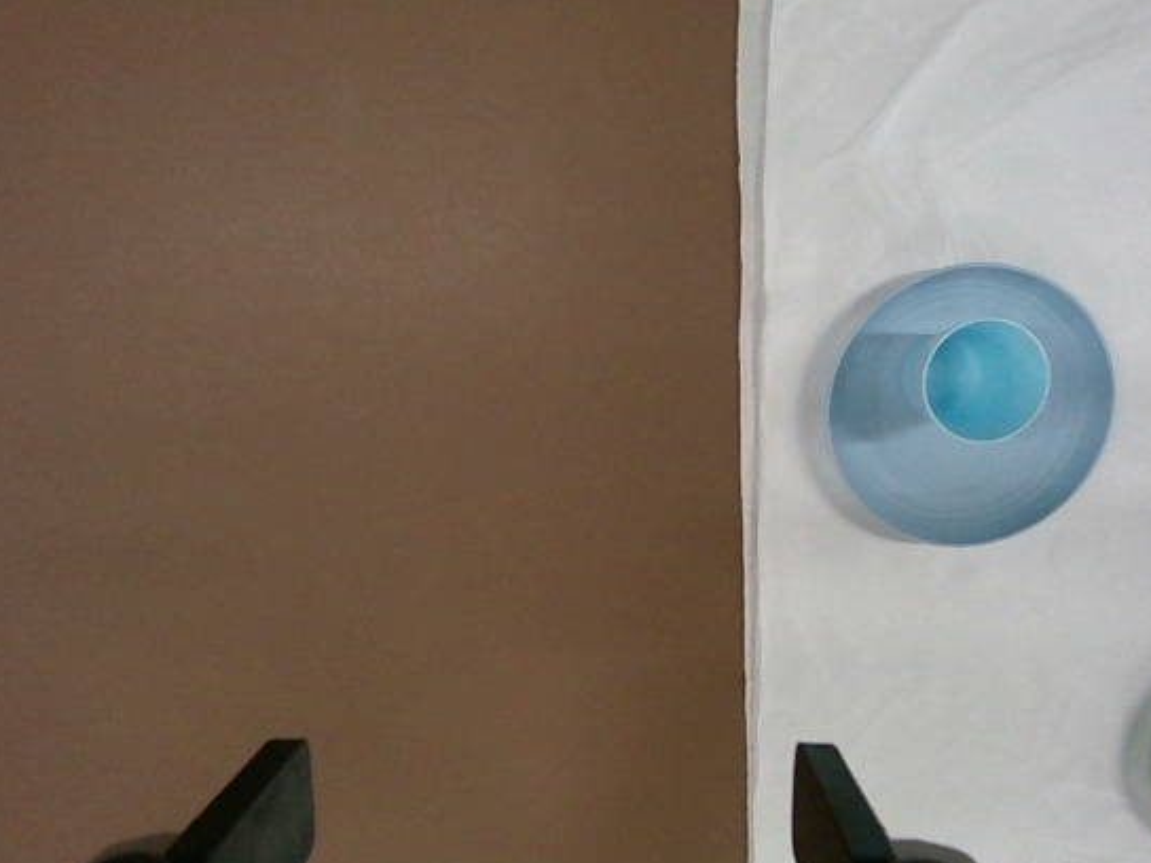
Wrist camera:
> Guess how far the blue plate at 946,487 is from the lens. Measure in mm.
598
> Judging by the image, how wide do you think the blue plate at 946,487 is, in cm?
19.7
